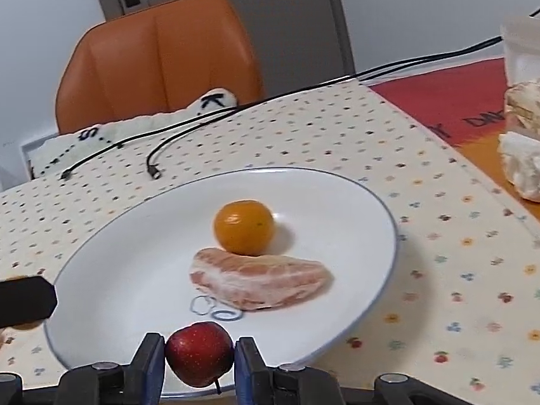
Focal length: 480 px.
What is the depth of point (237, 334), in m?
0.256
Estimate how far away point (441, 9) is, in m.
1.025
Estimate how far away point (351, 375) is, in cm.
21.4
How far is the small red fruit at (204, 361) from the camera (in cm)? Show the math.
True size ~ 1.8 cm
Edges: (187, 326), (215, 382)
Apparent size = sqrt((215 - 187)**2 + (382 - 326)**2) = 63 px
Depth = focal length * true size / apparent size = 480 * 1.8 / 63 = 13.7 cm
